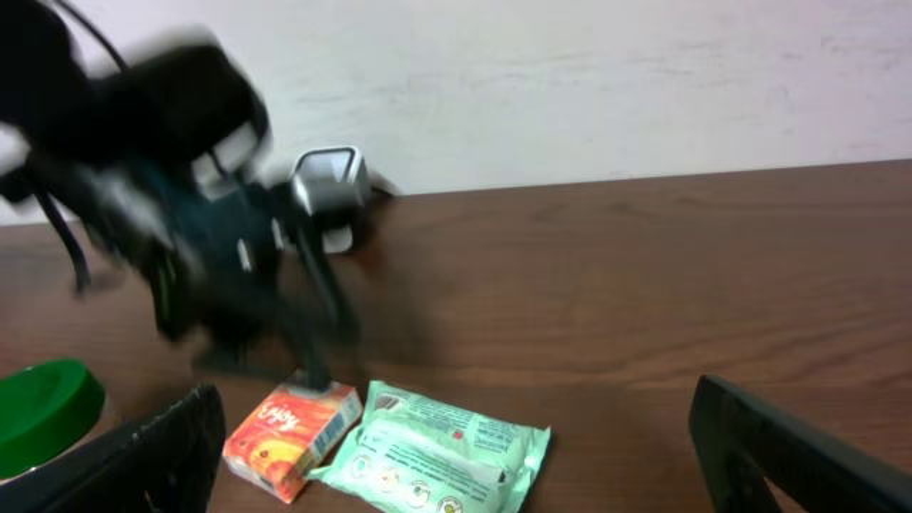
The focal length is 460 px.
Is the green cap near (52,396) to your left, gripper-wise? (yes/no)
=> yes
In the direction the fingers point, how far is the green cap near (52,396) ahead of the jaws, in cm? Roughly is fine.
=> around 12cm
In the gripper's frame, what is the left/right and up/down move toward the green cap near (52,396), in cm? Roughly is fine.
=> 22cm to the left / 11cm down
